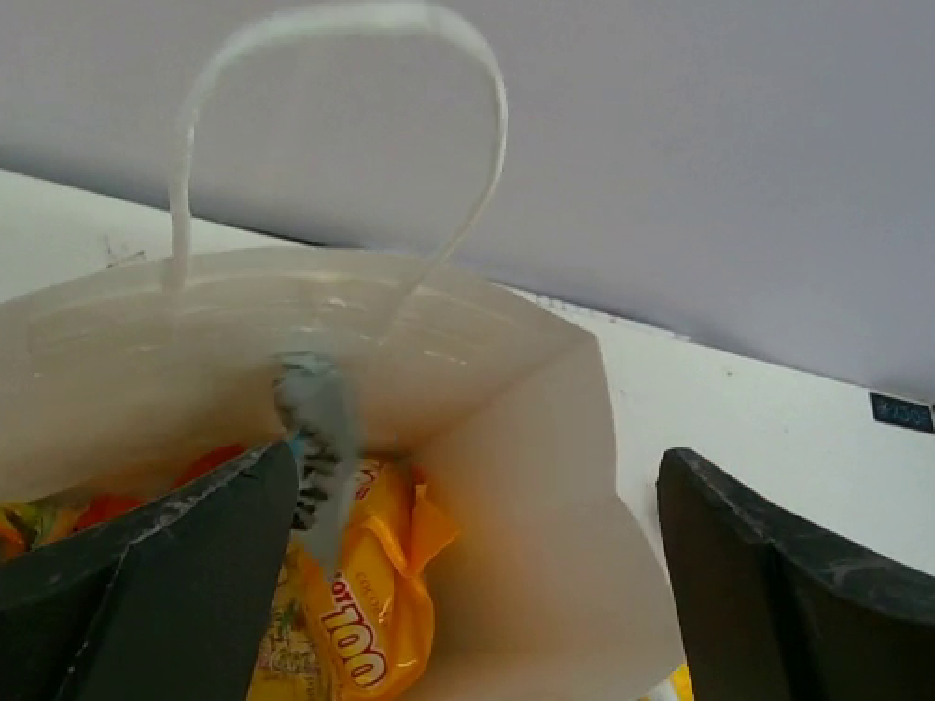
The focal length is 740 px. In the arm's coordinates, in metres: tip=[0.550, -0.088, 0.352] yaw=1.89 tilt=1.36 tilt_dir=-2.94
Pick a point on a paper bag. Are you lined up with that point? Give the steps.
Paper bag: pixel (551, 485)
Spot straight below the gripper: (200, 626)
Gap right in the image ≈ 0.082 m
Gap up in the image ≈ 0.033 m
Image right, in the arm's axes = (cos(yaw), sin(yaw)) = (cos(1.89), sin(1.89)) = (-0.314, 0.949)
Image up, in the arm's axes = (-sin(yaw), cos(yaw)) = (-0.949, -0.314)
Move = gap right · image right + gap up · image up = 0.082 · (-0.314, 0.949) + 0.033 · (-0.949, -0.314) = (-0.057, 0.067) m
Goal = tip + move = (0.550, -0.088) + (-0.057, 0.067) = (0.493, -0.021) m
Length of the move = √((-0.057)² + 0.067²) = 0.088 m
Lined up (within 0.02 m)? 0.088 ≥ 0.02, so no
